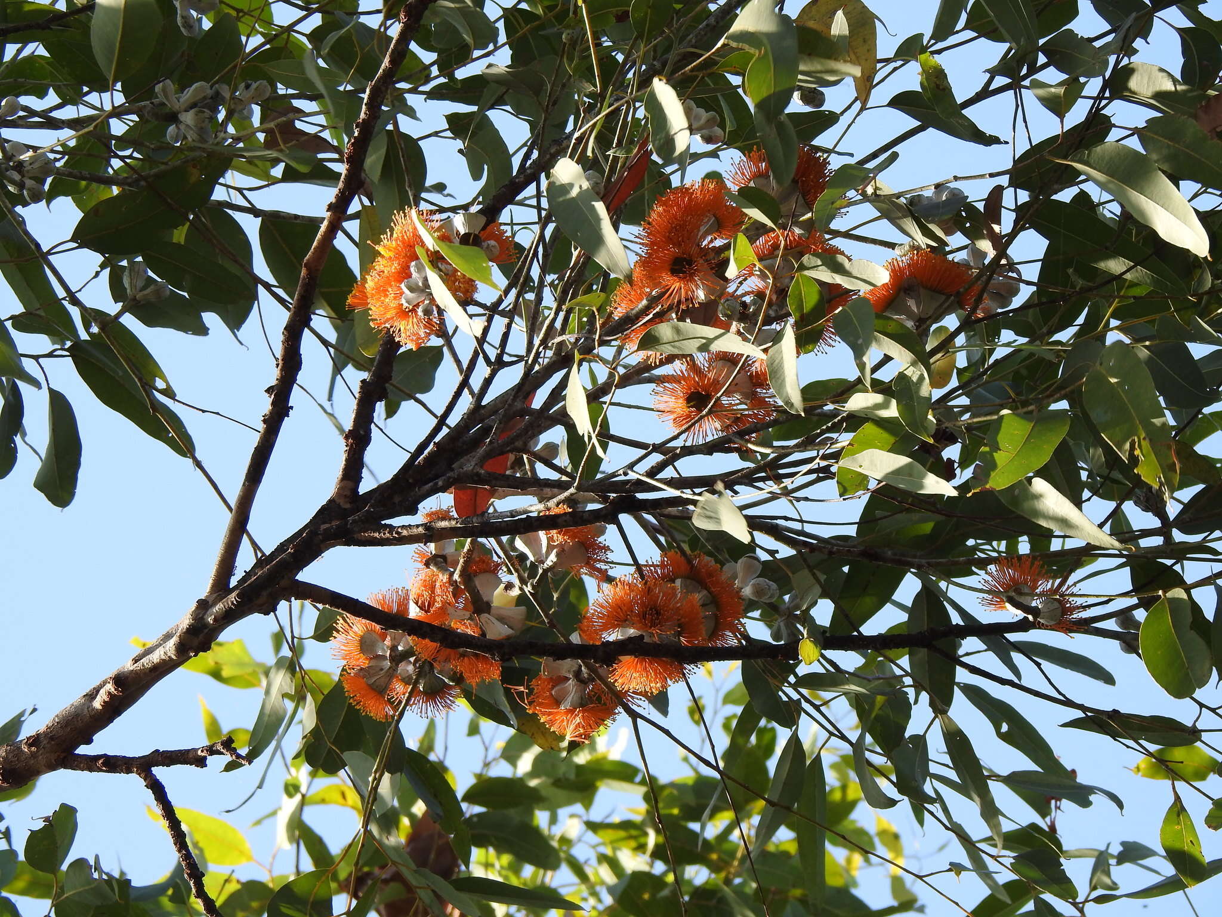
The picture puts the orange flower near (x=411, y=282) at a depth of 116 cm.
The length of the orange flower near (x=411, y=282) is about 11 cm.
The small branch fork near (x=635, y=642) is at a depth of 116 cm.
